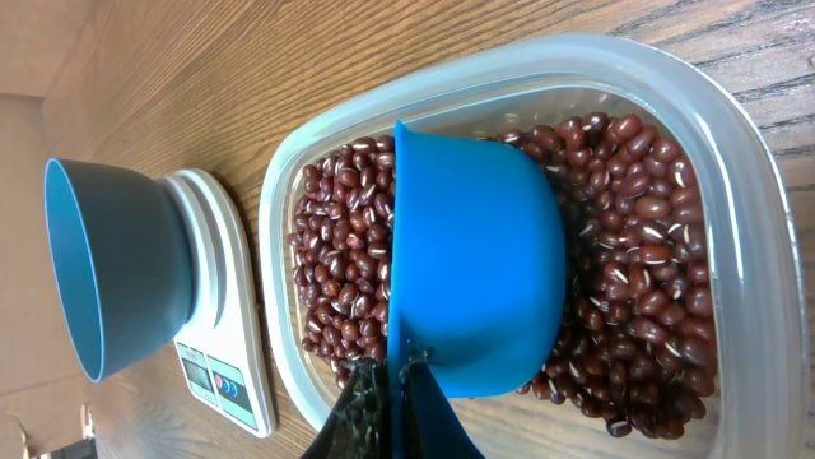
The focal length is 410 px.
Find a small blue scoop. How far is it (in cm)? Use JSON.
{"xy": [479, 246], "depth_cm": 9.8}
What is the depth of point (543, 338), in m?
0.105
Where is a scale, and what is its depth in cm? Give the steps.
Location: (217, 339)
Edge pixels: (191, 170), (230, 419)
Size in pixels = √((230 − 191)² + (419 − 170)²) = 252 px
True size ≈ 21.7 cm
Depth = focal length × true size ÷ size in pixels = 410 × 21.7 ÷ 252 = 35.3 cm
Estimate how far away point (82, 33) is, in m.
0.608
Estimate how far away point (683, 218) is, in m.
0.097
